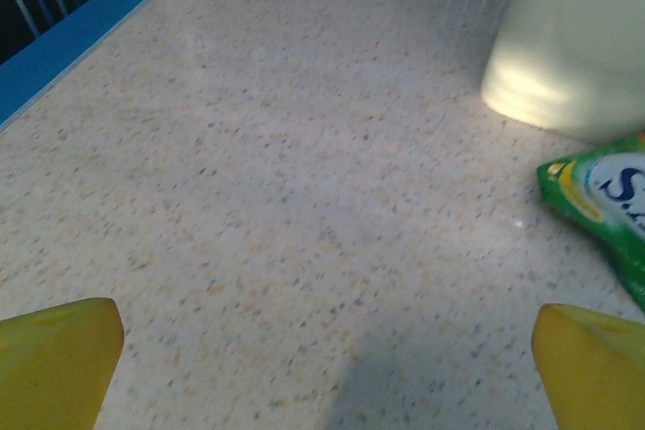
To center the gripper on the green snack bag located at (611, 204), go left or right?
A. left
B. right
B. right
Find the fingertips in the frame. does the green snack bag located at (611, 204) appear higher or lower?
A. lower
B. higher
B. higher
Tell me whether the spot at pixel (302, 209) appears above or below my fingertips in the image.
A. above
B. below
A. above
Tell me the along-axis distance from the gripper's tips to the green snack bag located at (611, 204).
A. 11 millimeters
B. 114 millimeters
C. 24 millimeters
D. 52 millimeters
B. 114 millimeters
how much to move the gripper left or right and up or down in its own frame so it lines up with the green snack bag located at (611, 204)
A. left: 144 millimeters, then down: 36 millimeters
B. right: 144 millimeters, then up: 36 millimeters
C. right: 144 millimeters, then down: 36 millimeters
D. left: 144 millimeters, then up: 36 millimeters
C. right: 144 millimeters, then down: 36 millimeters
